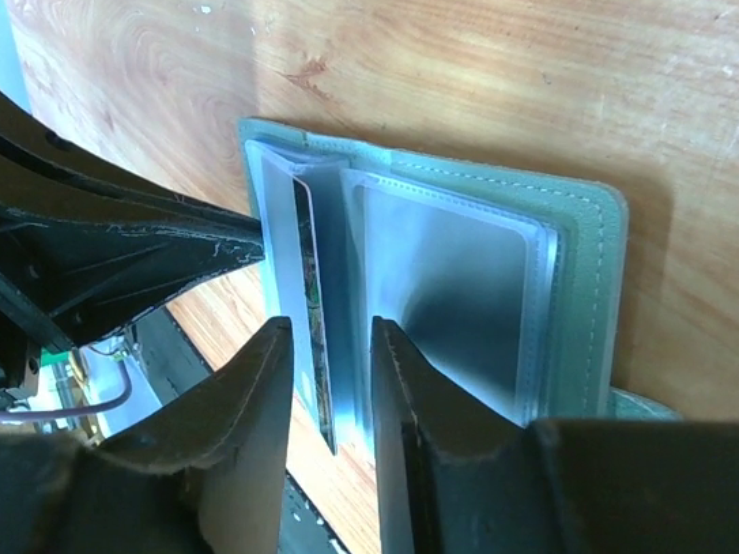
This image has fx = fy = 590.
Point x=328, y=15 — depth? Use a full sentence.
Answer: Point x=328, y=15 lies at roughly 160mm from the camera.
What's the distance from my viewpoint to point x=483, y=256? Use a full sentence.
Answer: Point x=483, y=256 sits 131mm from the camera.
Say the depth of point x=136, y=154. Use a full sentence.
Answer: The distance between the lens and point x=136, y=154 is 353mm.
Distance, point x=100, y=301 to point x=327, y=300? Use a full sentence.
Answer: distance from point x=100, y=301 to point x=327, y=300 is roughly 96mm
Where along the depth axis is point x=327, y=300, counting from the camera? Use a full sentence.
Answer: In camera coordinates, point x=327, y=300 has a depth of 169mm.
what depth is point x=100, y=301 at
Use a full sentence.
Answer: Point x=100, y=301 has a depth from the camera of 209mm.
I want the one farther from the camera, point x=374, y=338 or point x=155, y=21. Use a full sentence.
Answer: As for point x=374, y=338 and point x=155, y=21, the farther away is point x=155, y=21.
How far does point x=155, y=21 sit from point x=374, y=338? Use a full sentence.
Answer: Point x=374, y=338 and point x=155, y=21 sit about 214mm from each other.
